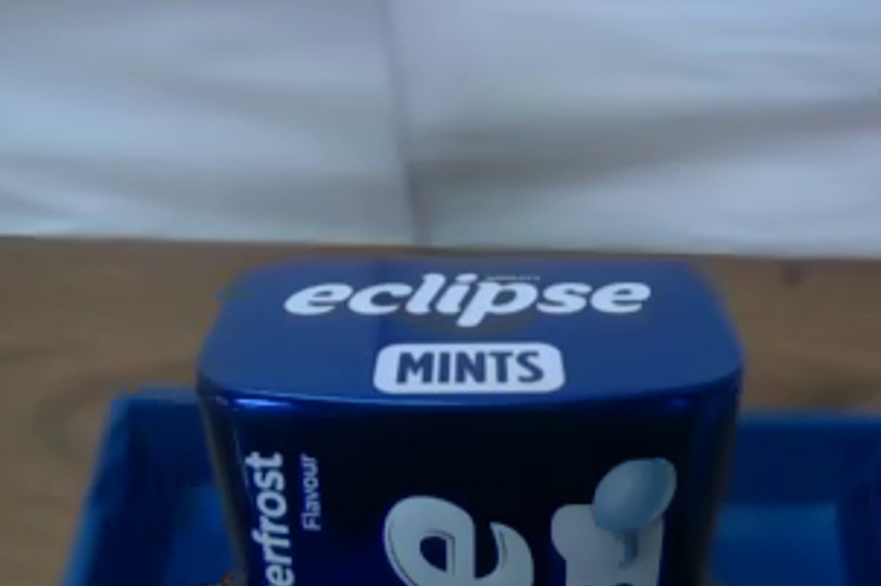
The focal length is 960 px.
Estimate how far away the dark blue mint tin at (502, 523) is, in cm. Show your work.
Physical span ≈ 3.4 cm
Edge pixels: (229, 523), (713, 523)
Apparent span = 713 - 229 = 484 px
Distance = focal length · physical span / apparent span = 960 · 3.4 / 484 = 6.7 cm
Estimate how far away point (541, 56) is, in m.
0.351
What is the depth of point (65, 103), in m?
0.391
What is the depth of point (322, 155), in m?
0.408
